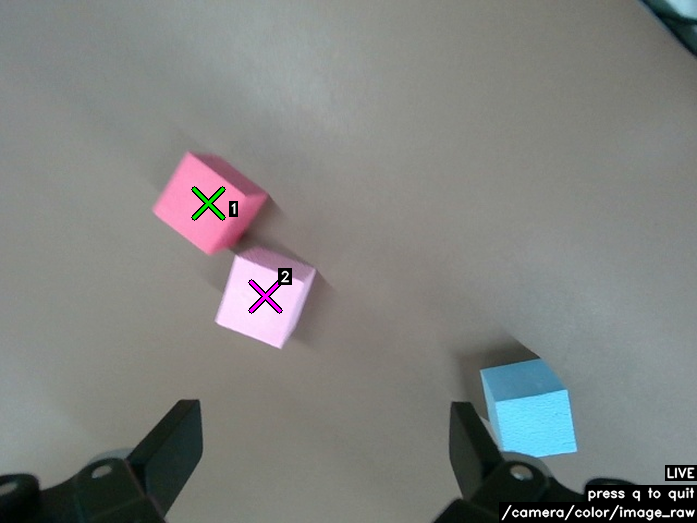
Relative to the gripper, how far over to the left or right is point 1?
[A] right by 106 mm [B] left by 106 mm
B
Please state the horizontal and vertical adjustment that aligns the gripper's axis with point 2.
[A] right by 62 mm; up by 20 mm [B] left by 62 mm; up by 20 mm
B
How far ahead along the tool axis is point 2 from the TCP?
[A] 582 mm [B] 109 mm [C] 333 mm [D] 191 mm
D
